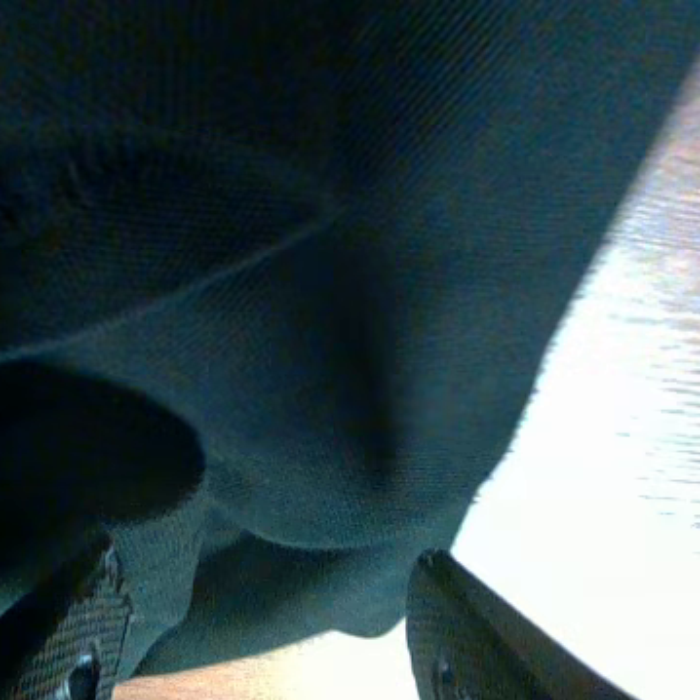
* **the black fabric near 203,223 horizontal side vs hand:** left
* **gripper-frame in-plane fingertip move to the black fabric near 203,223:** 1 cm left / 4 cm up
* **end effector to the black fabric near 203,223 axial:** 4 cm
